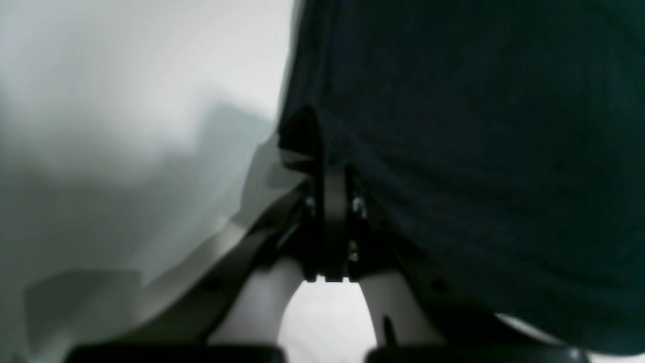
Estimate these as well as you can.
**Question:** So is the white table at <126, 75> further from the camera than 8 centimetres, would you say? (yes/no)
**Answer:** Yes.

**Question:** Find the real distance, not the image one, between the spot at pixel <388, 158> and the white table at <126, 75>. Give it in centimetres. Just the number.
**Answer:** 14.1

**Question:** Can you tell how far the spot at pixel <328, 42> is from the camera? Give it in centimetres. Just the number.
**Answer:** 13.6

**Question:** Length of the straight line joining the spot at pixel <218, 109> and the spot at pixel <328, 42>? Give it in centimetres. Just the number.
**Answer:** 6.7

